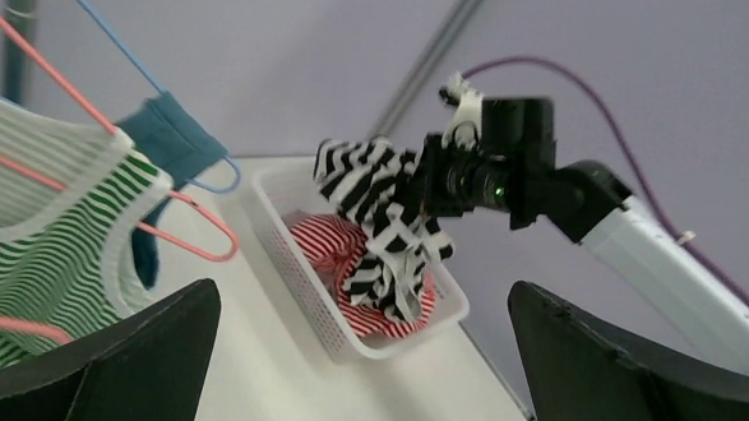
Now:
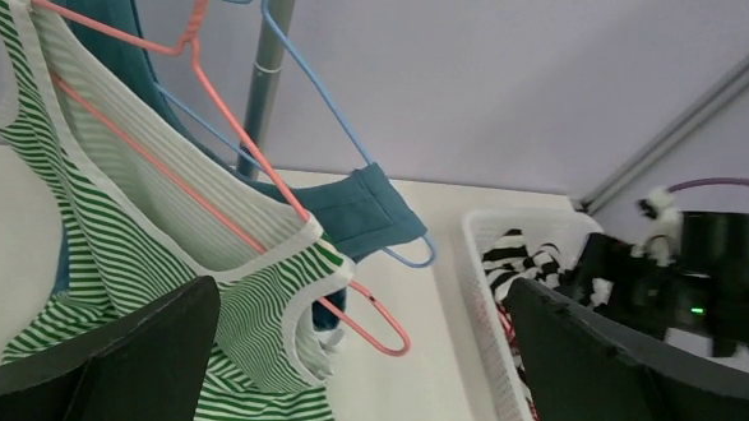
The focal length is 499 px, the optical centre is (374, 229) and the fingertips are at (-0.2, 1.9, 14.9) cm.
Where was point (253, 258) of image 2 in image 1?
[55, 197]
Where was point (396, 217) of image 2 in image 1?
[196, 142]
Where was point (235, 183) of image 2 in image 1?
[22, 114]
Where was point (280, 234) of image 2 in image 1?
[82, 163]
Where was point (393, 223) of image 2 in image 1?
[195, 149]
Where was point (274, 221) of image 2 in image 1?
[75, 149]
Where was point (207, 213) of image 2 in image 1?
out of view
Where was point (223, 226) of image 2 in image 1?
[11, 174]
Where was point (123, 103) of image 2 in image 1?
out of view
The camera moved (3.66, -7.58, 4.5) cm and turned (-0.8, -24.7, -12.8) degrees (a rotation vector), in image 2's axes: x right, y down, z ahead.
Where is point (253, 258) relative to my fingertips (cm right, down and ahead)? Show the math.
Same point in image 1: (55, 197)
Lens distortion: small
Without the rotation = (55, 197) rotated by (0.8, 24.7, 12.8) degrees = (316, 157)
Parallax in y = 157 - 258 = -101 px
Pixels from centre = 157 - 229 = -72 px
Depth = (focal length * move down - pixels from centre * move ahead) / parallax = (499 * (-7.58) - (-72) * 4.5) / (-101) = (-3782.42 - (-324)) / (-101) = -3458.42 / (-101) = 34.2 cm
Right of the camera = (x - centre x) * depth / focal length = (253 - 374) * 34.2 / 499 = -8.3 cm
Down from the camera = (y - centre y) * depth / focal length = (258 - 229) * 34.2 / 499 = 2.0 cm
From the fingertips = (right, down, depth) - fingertips = (-8.3, 2.0, 34.2) - (-0.2, 1.9, 14.9) = (-8.1, 0.1, 19.3) cm
Would closing now pinch that exact spot? no
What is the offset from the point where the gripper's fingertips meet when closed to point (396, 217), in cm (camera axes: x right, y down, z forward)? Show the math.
Same point in image 1: (196, 142)
Lens distortion: small
Without the rotation = (196, 142) rotated by (0.8, 24.7, 12.8) degrees = (440, 127)
Parallax in y = 127 - 217 = -90 px
Pixels from centre = 127 - 229 = -102 px
Depth = (focal length * move down - pixels from centre * move ahead) / parallax = (499 * (-7.58) - (-102) * 4.5) / (-90) = (-3782.42 - (-459)) / (-90) = -3323.42 / (-90) = 36.9 cm
Right of the camera = (x - centre x) * depth / focal length = (396 - 374) * 36.9 / 499 = 1.6 cm
Down from the camera = (y - centre y) * depth / focal length = (217 - 229) * 36.9 / 499 = -0.9 cm
From the fingertips = (right, down, depth) - fingertips = (1.6, -0.9, 36.9) - (-0.2, 1.9, 14.9) = (1.8, -2.8, 22.0) cm
Would closing now pinch that exact spot? no
